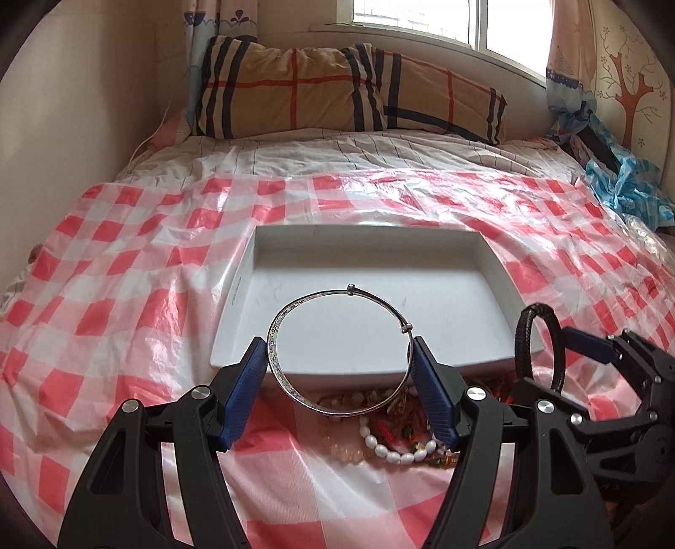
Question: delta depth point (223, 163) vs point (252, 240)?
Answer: 27.1 cm

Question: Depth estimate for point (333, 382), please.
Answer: 17.7 cm

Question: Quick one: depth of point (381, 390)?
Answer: 18.9 cm

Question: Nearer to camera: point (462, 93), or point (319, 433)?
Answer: point (319, 433)

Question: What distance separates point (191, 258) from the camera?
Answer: 30.4 cm

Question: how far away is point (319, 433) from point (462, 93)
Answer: 111.6 cm

